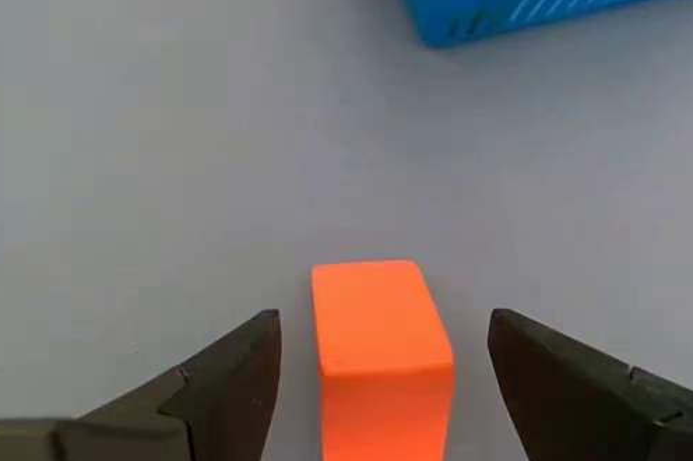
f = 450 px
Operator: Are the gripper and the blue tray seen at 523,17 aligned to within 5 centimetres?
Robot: no
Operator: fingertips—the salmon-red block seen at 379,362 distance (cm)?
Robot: 1.4 centimetres
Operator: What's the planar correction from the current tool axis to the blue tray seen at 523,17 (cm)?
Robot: right by 4.3 centimetres and up by 7.4 centimetres
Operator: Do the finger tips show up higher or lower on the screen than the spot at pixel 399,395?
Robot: higher
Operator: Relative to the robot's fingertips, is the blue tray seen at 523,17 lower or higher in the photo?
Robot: higher
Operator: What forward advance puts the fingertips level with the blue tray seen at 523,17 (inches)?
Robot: 2.1 inches
